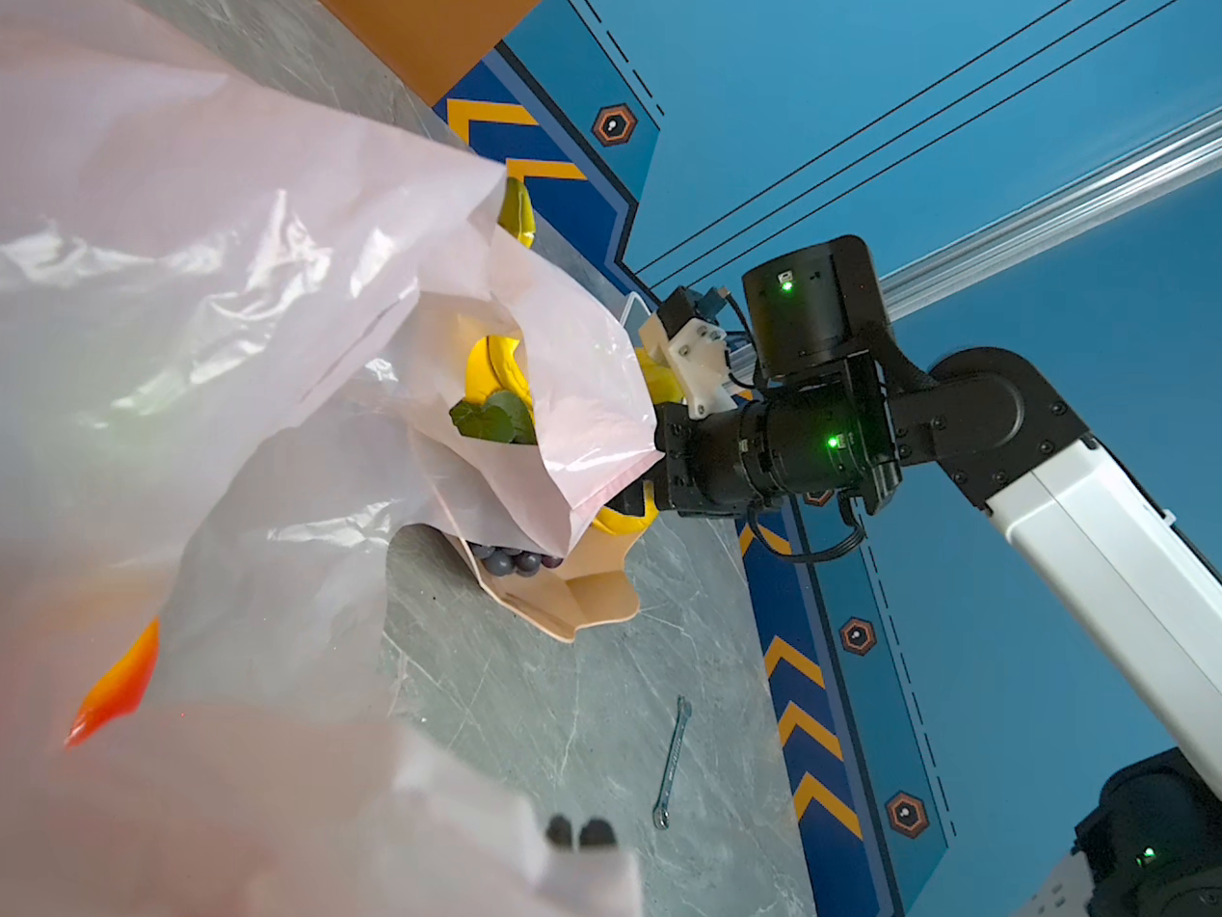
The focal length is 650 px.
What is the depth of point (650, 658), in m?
0.596
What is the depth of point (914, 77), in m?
0.646
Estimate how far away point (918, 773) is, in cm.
74.7
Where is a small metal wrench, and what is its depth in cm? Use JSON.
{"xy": [683, 710], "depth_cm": 61.2}
